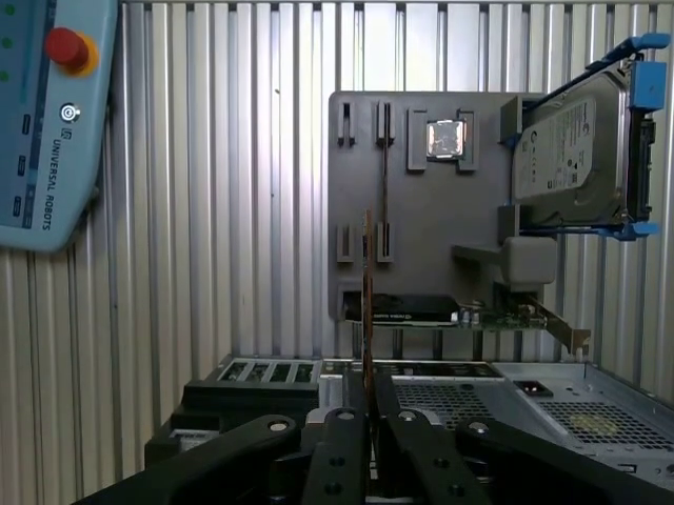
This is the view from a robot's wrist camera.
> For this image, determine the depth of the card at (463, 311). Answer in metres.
0.337 metres
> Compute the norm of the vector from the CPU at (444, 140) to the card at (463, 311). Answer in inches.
6.1 inches
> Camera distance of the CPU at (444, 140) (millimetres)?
378 millimetres
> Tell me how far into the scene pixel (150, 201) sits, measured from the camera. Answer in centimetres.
39.7 centimetres
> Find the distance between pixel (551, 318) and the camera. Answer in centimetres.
31.1 centimetres
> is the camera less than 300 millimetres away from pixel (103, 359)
no
